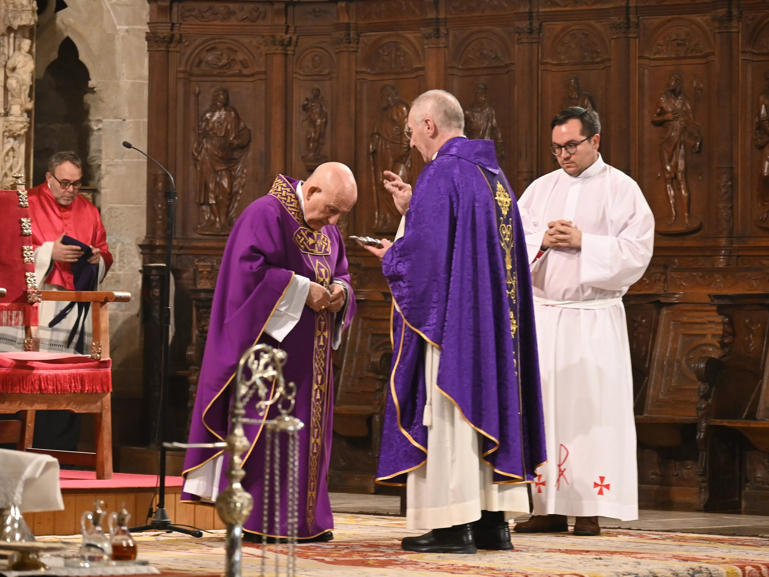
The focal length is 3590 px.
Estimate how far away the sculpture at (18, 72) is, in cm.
1790.0
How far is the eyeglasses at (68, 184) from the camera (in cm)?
1735.2
